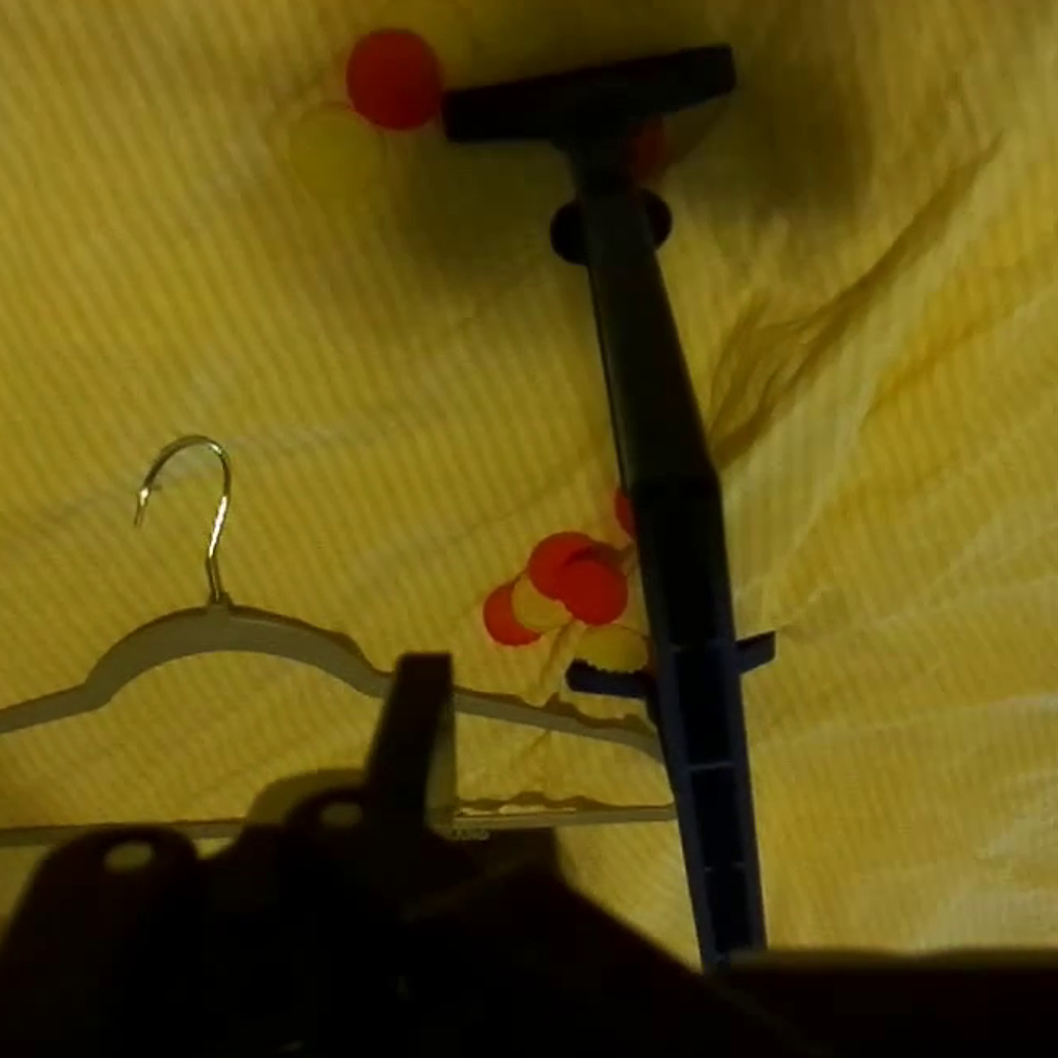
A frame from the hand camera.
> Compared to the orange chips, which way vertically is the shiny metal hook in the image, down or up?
down
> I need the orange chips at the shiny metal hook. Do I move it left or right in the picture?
left
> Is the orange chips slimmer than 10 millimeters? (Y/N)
N
